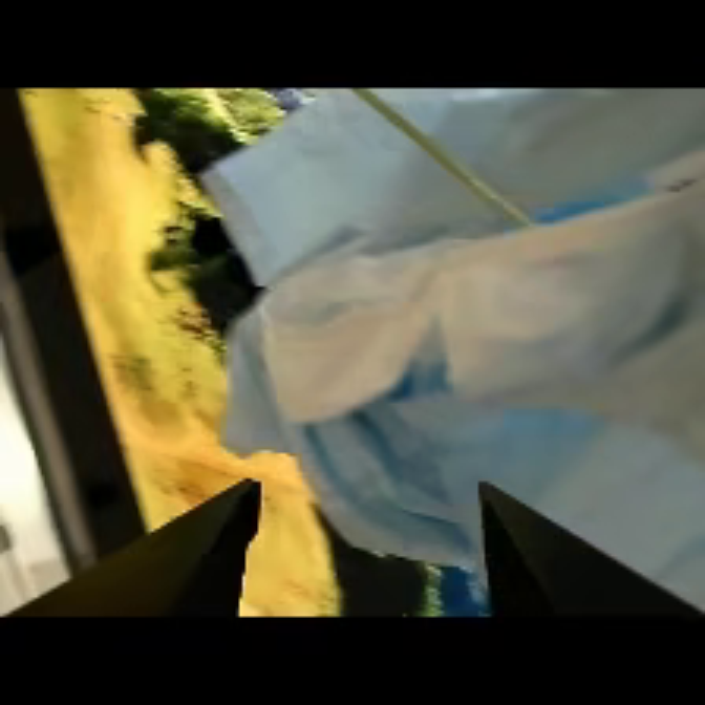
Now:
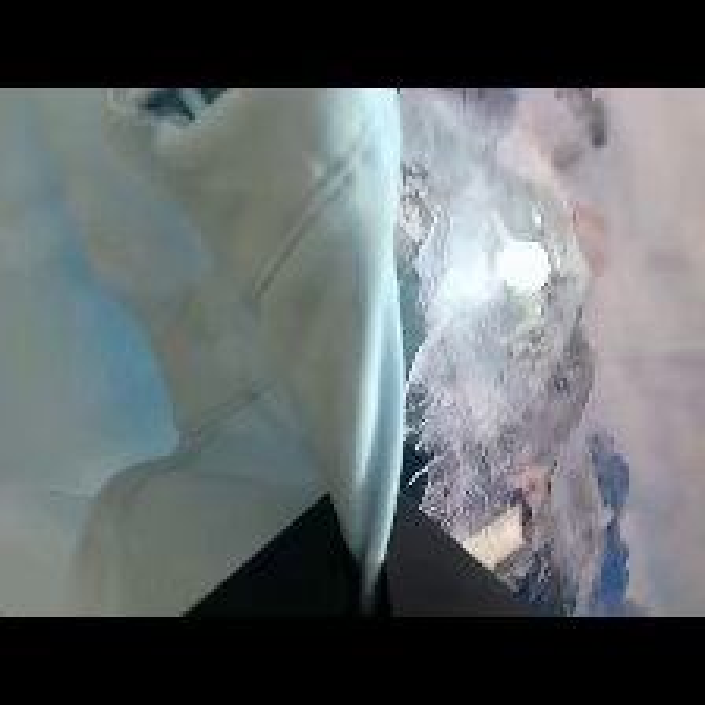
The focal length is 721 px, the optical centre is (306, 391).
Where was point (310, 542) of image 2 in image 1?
on the gripper
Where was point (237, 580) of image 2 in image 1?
on the gripper
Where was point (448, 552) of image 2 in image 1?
on the gripper
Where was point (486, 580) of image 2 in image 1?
on the gripper
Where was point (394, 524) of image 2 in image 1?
on the gripper
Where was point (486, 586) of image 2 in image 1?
on the gripper
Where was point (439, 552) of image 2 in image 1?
on the gripper
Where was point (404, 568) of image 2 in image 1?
on the gripper
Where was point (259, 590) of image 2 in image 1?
on the gripper
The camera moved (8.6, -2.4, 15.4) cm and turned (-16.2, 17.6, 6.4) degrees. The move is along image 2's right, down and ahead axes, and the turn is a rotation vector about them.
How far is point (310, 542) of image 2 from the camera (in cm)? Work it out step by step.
Same point in image 1: it moves with the camera, so can't triangulate
Depth by eye ≈ 12.9 cm
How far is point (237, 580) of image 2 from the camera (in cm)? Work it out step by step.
Same point in image 1: it moves with the camera, so can't triangulate
Depth by eye ≈ 11.4 cm
